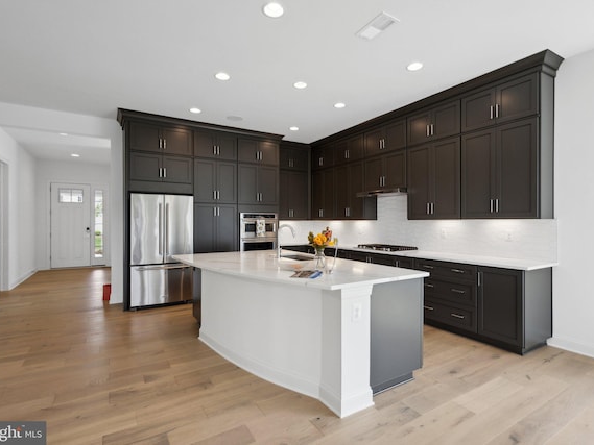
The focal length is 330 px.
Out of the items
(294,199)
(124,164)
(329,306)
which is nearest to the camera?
(329,306)

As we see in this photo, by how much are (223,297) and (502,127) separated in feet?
11.2

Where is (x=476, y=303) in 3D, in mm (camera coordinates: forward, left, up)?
(3471, -1930, -874)

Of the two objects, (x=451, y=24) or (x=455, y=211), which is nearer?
(x=451, y=24)

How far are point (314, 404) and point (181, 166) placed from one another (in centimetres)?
413

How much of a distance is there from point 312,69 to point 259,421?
3219 mm

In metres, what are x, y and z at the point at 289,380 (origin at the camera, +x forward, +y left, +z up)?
(2.58, 0.05, -1.24)

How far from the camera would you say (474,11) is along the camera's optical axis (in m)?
2.45

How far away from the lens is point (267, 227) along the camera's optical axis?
19.6 ft

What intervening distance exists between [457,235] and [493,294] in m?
1.18

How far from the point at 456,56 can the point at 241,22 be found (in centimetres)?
205

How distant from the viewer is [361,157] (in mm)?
5501

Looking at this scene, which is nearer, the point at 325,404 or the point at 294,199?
the point at 325,404

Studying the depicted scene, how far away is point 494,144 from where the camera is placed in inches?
139

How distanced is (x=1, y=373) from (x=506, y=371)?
4366 mm

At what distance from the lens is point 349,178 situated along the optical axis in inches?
228

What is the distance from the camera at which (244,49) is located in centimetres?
308

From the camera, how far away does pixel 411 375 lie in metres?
2.68

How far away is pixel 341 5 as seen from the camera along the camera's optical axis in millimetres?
2414

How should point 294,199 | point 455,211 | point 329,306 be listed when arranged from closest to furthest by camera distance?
point 329,306
point 455,211
point 294,199

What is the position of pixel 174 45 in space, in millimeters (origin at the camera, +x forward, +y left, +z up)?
(3018, 1101, 1605)

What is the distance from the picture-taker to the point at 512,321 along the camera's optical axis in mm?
3146

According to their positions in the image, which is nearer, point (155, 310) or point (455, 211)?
point (455, 211)
